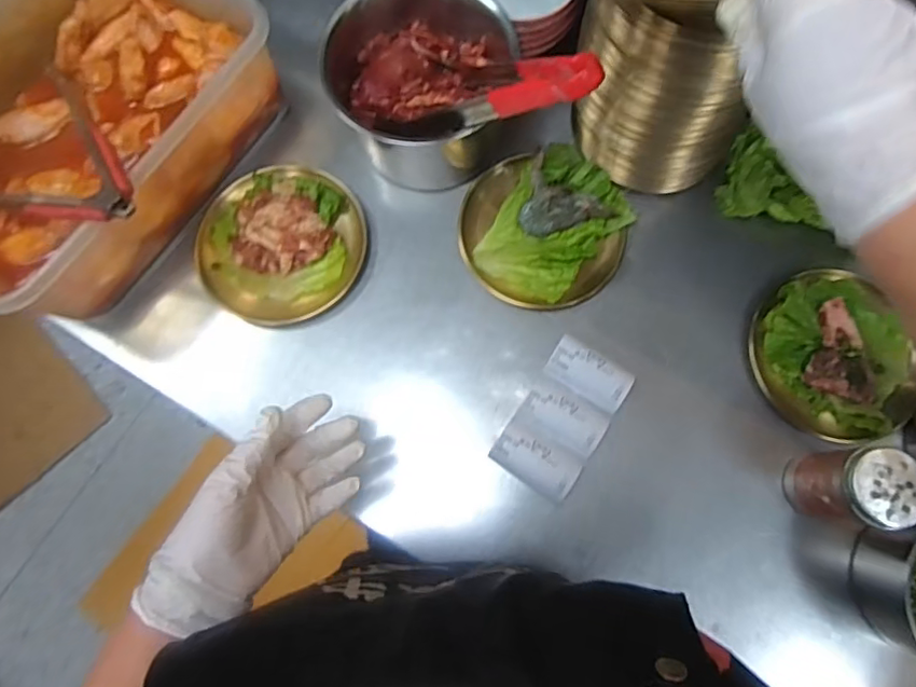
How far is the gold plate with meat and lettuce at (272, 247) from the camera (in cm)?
62.2
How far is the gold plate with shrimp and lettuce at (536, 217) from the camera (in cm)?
62.5
